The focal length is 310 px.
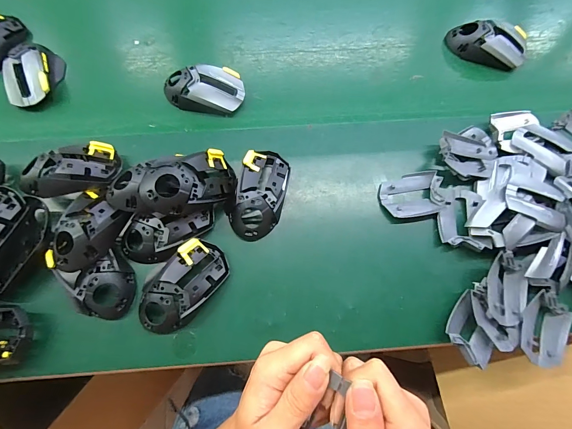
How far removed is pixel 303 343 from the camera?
22.2 centimetres

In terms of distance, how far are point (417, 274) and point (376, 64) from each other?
326 mm

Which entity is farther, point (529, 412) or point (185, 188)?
point (529, 412)

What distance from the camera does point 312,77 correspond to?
475mm

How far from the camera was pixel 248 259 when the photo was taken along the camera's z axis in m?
0.39

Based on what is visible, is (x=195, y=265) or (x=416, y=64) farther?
(x=416, y=64)

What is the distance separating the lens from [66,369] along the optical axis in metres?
0.34

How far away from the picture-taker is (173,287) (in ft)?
1.16

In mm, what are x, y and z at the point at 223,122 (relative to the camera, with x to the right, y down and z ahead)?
(-93, -135, 447)

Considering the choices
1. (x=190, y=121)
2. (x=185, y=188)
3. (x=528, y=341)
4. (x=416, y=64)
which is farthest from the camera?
(x=416, y=64)

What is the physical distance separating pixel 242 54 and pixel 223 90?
105mm

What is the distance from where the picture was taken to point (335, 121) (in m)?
0.46

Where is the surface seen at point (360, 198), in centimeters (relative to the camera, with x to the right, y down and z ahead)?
(9.9, -2.2, 42.2)

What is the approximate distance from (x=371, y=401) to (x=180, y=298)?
0.23 meters

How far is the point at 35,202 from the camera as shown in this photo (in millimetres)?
352

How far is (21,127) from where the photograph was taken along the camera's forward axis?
42.1 cm

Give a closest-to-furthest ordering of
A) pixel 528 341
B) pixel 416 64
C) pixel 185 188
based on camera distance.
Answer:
1. pixel 185 188
2. pixel 528 341
3. pixel 416 64

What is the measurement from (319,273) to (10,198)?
1.208 ft

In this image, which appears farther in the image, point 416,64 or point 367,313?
point 416,64

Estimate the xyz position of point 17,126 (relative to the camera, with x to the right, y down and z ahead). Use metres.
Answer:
(-0.385, -0.126, 0.420)

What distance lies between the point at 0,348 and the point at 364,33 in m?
0.66

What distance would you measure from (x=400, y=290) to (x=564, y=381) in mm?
226

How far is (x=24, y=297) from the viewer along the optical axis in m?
0.35
